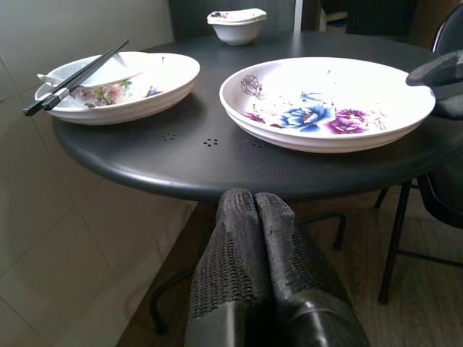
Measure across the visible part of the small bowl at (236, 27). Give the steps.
Actual size ≈ 11.2 cm
Endpoints: (214, 29), (261, 25)
Apparent size = sqrt((261 - 214)^2 + (29 - 25)^2) = 47 px
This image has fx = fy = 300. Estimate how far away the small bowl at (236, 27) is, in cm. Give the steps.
Depth = focal length * actual size / apparent size = 300 * 11.2 / 47 = 71.5 cm
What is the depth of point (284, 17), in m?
0.802
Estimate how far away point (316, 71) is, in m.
0.378
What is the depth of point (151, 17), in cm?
82.6
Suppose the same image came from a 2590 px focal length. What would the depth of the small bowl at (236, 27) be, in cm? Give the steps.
Depth = focal length * actual size / apparent size = 2590 * 11.2 / 47 = 617.2 cm
